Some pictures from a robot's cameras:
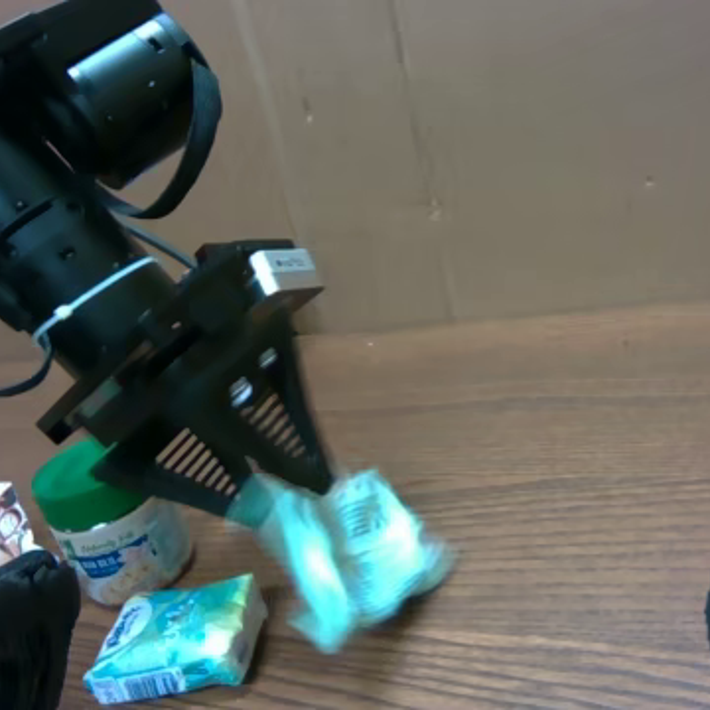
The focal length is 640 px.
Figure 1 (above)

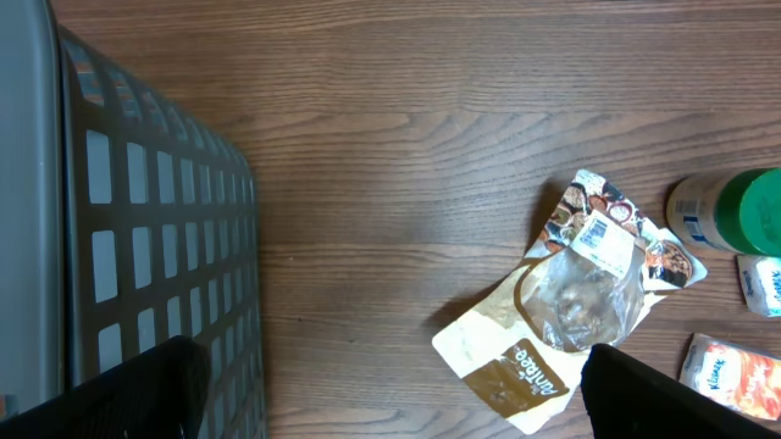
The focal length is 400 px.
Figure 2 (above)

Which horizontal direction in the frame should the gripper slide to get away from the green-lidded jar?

left

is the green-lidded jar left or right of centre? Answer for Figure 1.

left

